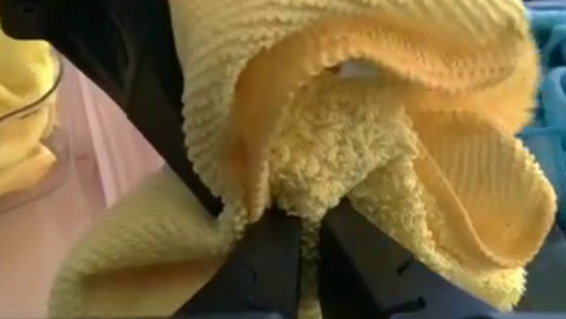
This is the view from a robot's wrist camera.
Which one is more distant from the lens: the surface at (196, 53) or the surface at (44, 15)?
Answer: The surface at (44, 15)
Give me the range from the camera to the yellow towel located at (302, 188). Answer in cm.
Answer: 9.4 cm
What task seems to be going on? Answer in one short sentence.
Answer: The gripper is handling a yellow cloth, perhaps to move or fold it.
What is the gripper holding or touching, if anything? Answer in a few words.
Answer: A yellow textured cloth
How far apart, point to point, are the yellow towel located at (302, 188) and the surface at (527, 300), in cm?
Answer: 31.9 cm
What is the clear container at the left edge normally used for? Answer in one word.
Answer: Storage
